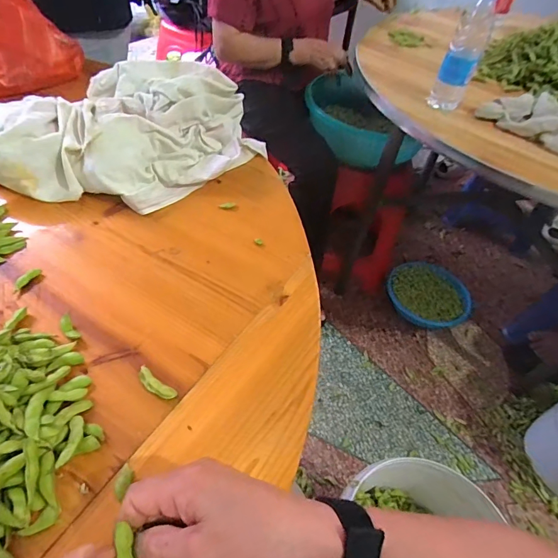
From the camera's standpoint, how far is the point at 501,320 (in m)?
1.54

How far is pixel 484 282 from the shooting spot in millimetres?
1713

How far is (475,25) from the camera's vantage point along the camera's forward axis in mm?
804

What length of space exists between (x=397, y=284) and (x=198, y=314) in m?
1.14

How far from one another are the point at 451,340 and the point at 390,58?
906mm

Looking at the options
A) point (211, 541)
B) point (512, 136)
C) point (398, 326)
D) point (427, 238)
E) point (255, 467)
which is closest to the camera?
point (211, 541)

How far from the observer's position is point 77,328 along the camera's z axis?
1.320 ft

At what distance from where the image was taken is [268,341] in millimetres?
425

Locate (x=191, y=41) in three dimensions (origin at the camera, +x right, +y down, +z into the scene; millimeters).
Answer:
(-391, -1045, 1803)

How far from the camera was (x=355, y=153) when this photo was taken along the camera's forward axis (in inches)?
45.88

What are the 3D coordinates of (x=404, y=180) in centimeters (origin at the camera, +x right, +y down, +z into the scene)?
(36.3, -28.5, 122.7)

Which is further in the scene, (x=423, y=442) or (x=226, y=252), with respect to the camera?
(x=423, y=442)

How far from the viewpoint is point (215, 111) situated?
0.66 meters

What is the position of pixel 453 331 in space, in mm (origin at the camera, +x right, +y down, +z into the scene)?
(605, 187, 1444)

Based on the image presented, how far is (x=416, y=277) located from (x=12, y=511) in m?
1.38

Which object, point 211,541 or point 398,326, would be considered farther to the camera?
point 398,326

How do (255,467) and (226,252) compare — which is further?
(226,252)

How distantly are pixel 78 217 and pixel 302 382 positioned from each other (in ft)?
1.19

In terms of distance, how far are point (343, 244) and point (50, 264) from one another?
1037 millimetres

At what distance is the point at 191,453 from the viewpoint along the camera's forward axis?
13.21 inches

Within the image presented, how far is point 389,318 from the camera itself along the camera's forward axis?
1.46 m

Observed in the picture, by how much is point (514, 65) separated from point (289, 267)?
907 mm

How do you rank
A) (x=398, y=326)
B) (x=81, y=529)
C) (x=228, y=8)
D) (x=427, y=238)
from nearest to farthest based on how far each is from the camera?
(x=81, y=529) → (x=228, y=8) → (x=398, y=326) → (x=427, y=238)
